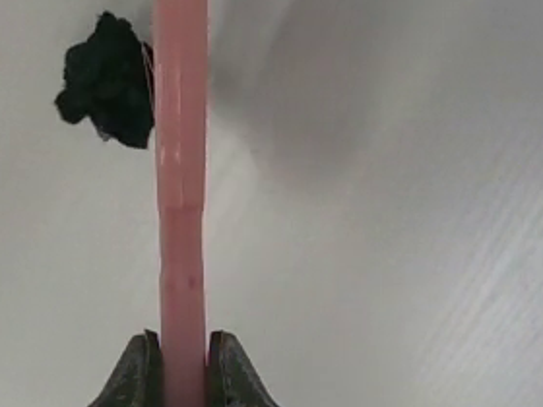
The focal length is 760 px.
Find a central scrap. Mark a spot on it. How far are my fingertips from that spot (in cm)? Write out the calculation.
Where the fingertips would meet: pixel (192, 352), depth ≈ 14.9 cm
Central scrap: pixel (109, 80), depth ≈ 28.9 cm
Forward = object depth - fingertip depth = 28.9 - 14.9 = 14.0 cm
Right of the fingertips ≈ -3.5 cm
Down from the fingertips ≈ -8.4 cm
Total distance = sqrt(forward^2 + right^2 + down^2) = sqrt(14.0^2 + (-3.5)^2 + (-8.4)^2) = 16.7 cm
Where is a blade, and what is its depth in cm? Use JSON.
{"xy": [183, 68], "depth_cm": 13.8}
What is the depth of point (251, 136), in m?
0.299
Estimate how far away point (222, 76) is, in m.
0.296
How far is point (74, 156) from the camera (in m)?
0.319
